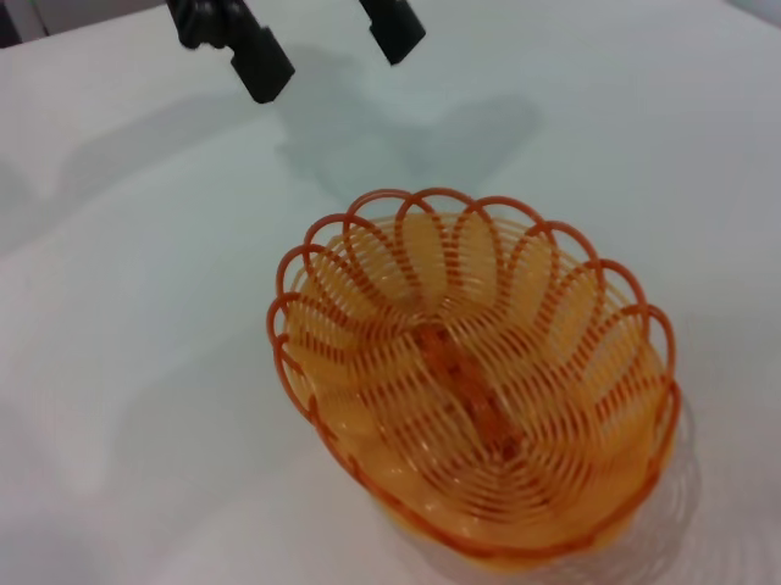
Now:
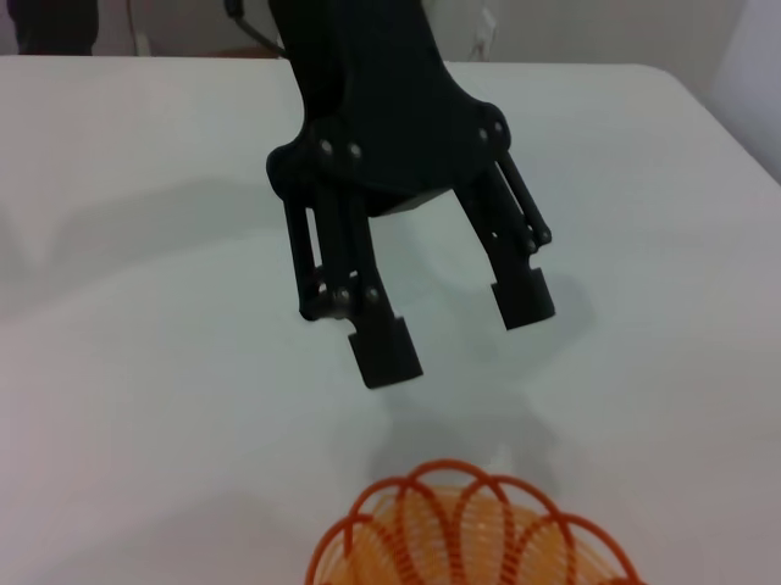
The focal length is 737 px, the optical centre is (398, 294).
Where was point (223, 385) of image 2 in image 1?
[194, 228]
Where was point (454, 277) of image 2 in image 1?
[372, 105]
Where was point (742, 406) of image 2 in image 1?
[640, 121]
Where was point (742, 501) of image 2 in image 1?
[650, 183]
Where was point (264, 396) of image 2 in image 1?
[229, 226]
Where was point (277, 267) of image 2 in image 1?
[217, 140]
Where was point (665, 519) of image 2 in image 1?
[585, 212]
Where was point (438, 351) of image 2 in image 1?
[370, 158]
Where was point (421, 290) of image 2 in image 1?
[345, 122]
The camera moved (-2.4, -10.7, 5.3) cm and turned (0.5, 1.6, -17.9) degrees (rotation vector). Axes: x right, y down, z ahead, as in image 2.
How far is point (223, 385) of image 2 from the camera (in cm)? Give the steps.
Match in image 1: (194, 228)
Lens distortion: small
With the camera's turn undone = (194, 228) rotated by (-0.5, -1.6, 17.9) degrees = (202, 171)
Shift in y = 171 − 385 = -214 px
Pixels from centre = 171 − 294 = -123 px
Depth = (focal length × move down − pixels from centre × move ahead) / shift = (737 × (-10.7) − (-123) × 5.3) / (-214) = (-7885.9 − (-651.9)) / (-214) = -7234 / (-214) = 33.8 cm
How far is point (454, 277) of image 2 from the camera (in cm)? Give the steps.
Match in image 1: (372, 105)
Lens distortion: small
With the camera's turn undone = (372, 105) rotated by (-0.5, -1.6, 17.9) degrees = (410, 110)
Shift in y = 110 − 277 = -167 px
Pixels from centre = 110 − 294 = -184 px
Depth = (focal length × move down − pixels from centre × move ahead) / shift = (737 × (-10.7) − (-184) × 5.3) / (-167) = (-7885.9 − (-975.2)) / (-167) = -6910.7 / (-167) = 41.4 cm
